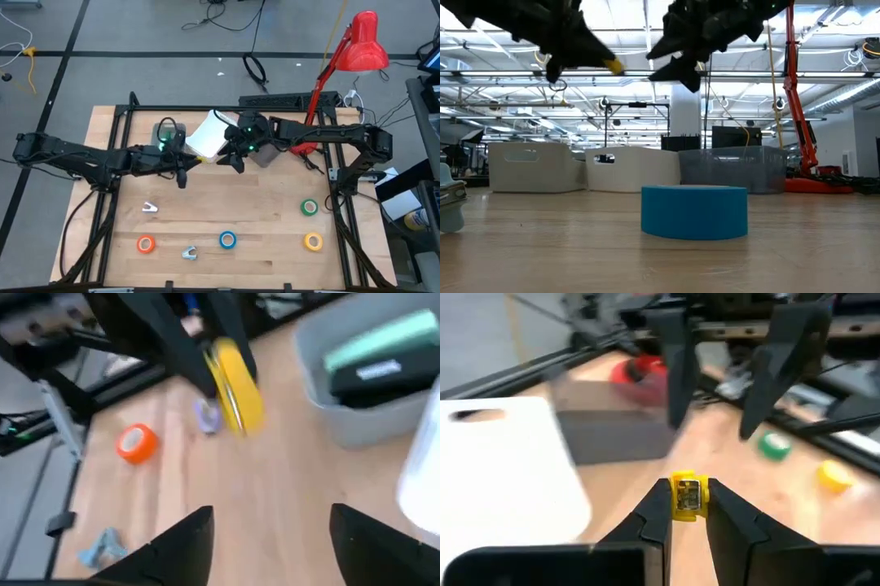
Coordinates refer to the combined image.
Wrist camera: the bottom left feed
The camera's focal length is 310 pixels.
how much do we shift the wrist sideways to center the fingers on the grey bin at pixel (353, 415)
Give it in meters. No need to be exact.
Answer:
right by 0.09 m
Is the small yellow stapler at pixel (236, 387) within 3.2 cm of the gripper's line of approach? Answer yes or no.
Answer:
no
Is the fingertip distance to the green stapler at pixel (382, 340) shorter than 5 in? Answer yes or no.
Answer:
no
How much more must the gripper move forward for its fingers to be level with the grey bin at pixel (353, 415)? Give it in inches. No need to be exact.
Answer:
about 7 in
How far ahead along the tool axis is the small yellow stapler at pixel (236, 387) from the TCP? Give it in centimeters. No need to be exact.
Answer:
about 4 cm
